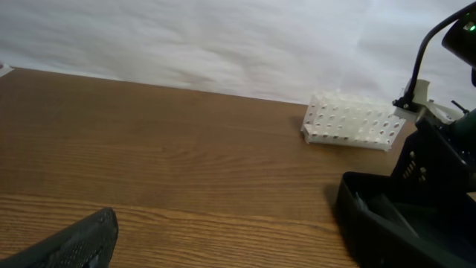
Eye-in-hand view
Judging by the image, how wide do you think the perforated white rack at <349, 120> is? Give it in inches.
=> approximately 3.9in
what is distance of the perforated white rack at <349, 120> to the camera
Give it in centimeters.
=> approximately 46.3cm
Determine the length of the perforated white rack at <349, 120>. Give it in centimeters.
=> approximately 18.5cm
